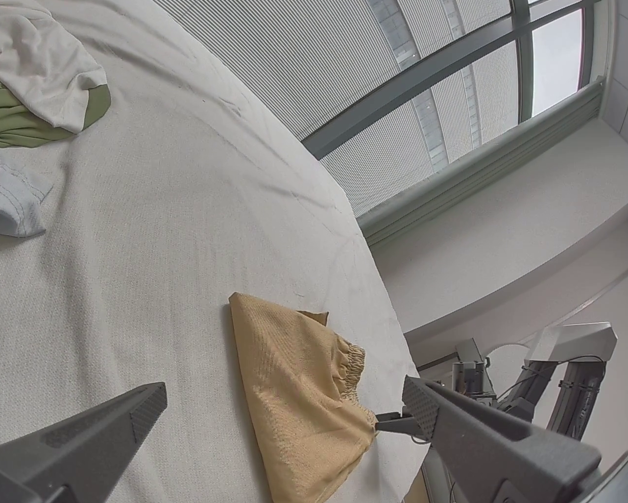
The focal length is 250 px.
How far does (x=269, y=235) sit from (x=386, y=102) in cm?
122.6

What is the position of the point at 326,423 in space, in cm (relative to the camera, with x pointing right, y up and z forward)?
(1.9, -19.1, 25.1)

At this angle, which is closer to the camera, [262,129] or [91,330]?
[91,330]

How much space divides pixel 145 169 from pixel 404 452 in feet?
2.543

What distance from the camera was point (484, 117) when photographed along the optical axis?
1478mm

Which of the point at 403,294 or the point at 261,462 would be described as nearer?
the point at 261,462

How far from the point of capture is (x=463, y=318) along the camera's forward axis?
200.8cm

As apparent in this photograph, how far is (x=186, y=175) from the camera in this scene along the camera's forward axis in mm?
320

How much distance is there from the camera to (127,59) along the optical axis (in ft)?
0.976

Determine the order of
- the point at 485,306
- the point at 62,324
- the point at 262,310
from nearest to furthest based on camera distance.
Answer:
the point at 62,324 < the point at 262,310 < the point at 485,306

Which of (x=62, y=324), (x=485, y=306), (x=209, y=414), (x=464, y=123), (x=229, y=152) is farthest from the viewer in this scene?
(x=485, y=306)

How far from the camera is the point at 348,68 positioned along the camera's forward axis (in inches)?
45.89

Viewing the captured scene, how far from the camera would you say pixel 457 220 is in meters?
1.943

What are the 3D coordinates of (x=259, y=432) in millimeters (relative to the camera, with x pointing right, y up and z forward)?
(-48, -174, 207)

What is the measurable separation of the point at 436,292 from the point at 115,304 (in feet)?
6.769

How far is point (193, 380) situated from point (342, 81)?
4.820 ft

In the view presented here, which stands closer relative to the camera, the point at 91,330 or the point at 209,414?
the point at 91,330

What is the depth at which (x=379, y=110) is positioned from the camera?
4.203 feet

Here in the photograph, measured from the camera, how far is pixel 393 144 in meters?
1.514

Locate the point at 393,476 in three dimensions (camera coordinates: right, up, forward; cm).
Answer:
(17.8, -45.6, 40.8)

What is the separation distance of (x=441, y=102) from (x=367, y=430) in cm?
168.3

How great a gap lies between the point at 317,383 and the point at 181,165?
1.162 feet

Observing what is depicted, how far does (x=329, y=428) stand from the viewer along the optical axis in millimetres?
251
